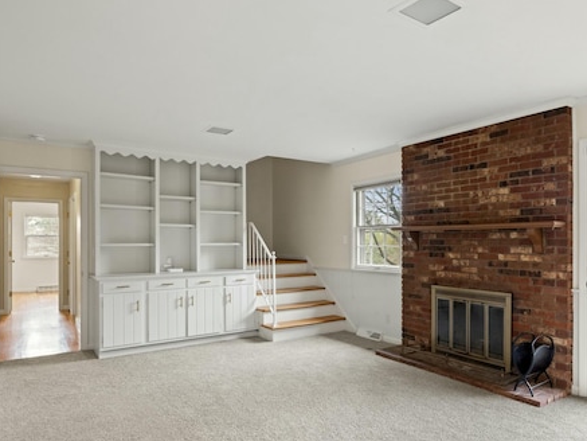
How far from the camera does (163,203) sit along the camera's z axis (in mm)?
6220

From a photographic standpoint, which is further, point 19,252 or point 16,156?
point 19,252

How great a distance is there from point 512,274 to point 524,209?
59 cm

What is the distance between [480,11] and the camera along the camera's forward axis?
227 centimetres

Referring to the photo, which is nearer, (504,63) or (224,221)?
(504,63)

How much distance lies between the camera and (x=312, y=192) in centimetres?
722

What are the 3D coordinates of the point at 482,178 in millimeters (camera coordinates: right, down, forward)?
(1792, -399, 4217)

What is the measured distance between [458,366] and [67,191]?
775 cm

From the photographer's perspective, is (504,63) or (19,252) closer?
(504,63)

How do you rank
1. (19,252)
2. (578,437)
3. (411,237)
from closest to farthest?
(578,437), (411,237), (19,252)

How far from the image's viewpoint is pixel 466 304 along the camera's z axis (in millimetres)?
4253

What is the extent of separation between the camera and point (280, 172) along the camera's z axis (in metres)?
8.36

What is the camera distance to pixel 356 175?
6.20 m

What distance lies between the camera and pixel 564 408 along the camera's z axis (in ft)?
10.5

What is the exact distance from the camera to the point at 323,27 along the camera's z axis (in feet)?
8.32

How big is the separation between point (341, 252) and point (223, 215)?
175 centimetres

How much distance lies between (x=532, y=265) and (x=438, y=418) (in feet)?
5.17

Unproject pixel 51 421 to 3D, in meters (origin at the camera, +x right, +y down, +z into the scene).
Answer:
(-1.69, 1.42, 3.37)

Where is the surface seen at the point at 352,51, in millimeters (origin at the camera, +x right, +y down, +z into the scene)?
(367, -1023, 2832)

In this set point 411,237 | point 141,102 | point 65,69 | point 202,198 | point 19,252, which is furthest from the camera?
point 19,252

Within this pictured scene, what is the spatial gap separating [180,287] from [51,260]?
7.35 metres

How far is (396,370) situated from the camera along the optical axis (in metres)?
4.33

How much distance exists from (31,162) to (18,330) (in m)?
2.78
